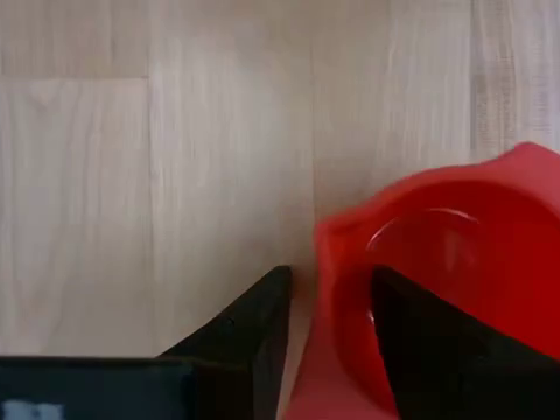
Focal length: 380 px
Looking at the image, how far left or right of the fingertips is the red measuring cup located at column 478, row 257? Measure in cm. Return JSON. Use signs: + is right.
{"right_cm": 4.5}
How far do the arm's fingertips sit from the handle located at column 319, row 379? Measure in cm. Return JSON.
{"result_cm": 2.9}
